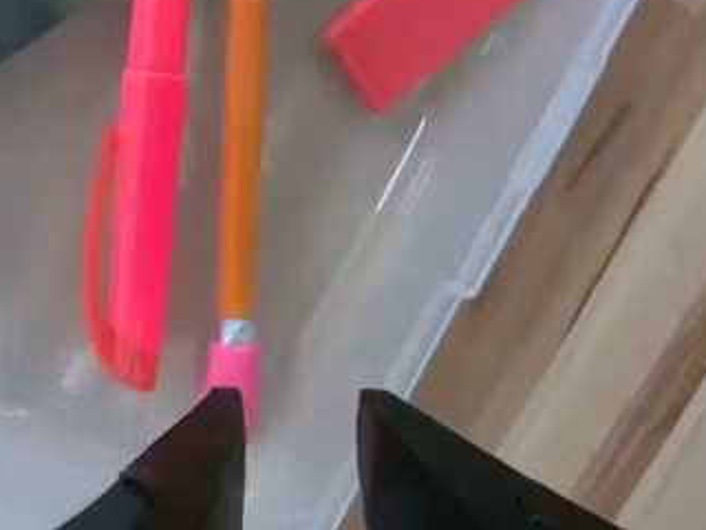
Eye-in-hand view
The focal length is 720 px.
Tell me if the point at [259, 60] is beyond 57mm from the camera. Yes.
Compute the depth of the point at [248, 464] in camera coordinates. 163mm.
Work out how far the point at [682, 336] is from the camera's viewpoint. 201mm.
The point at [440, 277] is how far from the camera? 173mm.
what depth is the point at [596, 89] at 179mm.
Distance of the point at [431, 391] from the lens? 179mm.
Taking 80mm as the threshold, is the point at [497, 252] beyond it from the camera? Yes.
